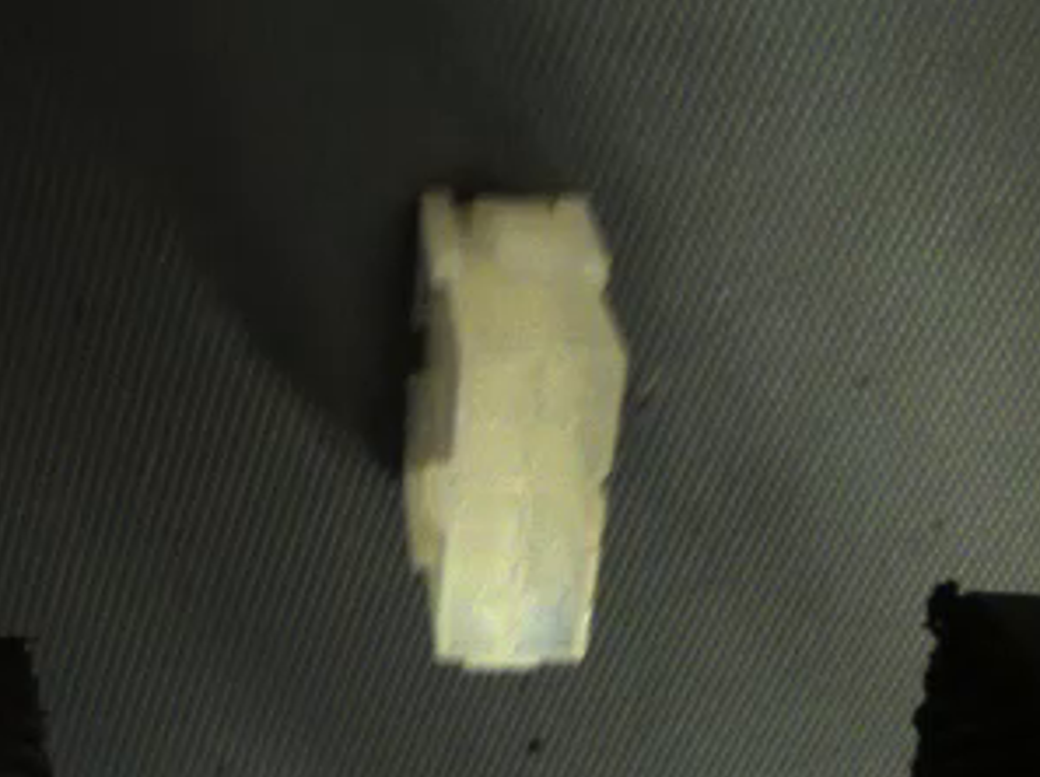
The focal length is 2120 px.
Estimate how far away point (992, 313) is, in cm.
16.9
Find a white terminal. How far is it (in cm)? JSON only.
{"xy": [523, 383], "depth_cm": 14.8}
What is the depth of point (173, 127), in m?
0.154
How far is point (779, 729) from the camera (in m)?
0.186
